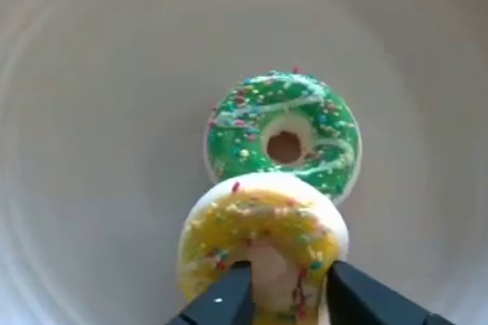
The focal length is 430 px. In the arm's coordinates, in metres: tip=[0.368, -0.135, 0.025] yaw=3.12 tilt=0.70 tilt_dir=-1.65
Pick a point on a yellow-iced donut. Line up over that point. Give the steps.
Yellow-iced donut: at (262, 251)
Spot straight below the gripper: (292, 277)
Offset right in the picture ~ -0.009 m
Offset up in the picture ~ 0.004 m
Picture right, in the arm's axes = (cos(yaw), sin(yaw)) = (cos(3.12), sin(3.12)) = (-1.000, 0.022)
Picture up, in the arm's axes = (-sin(yaw), cos(yaw)) = (-0.022, -1.000)
Move = offset right * picture right + offset up * picture up = -0.009 * (-1.000, 0.022) + 0.004 * (-0.022, -1.000) = (0.009, -0.004) m
Target = tip + move = (0.368, -0.135) + (0.009, -0.004) = (0.377, -0.139) m
Length of the move = sqrt(0.009**2 + (-0.004)**2) = 0.010 m
Lined up already (within 0.02 m)? 0.010 < 0.02, so yes
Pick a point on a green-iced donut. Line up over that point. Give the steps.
Green-iced donut: at (285, 134)
Spot straight below the gripper: (292, 277)
Offset right in the picture ~ 0.000 m
Offset up in the picture ~ 0.046 m
Picture right, in the arm's axes = (cos(yaw), sin(yaw)) = (cos(3.12), sin(3.12)) = (-1.000, 0.022)
Picture up, in the arm's axes = (-sin(yaw), cos(yaw)) = (-0.022, -1.000)
Move = offset right * picture right + offset up * picture up = 0.000 * (-1.000, 0.022) + 0.046 * (-0.022, -1.000) = (-0.001, -0.046) m
Target = tip + move = (0.368, -0.135) + (-0.001, -0.046) = (0.367, -0.181) m
Length of the move = sqrt((-0.001)**2 + (-0.046)**2) = 0.046 m
Lined up already (within 0.02 m)? 0.046 >= 0.02, so no
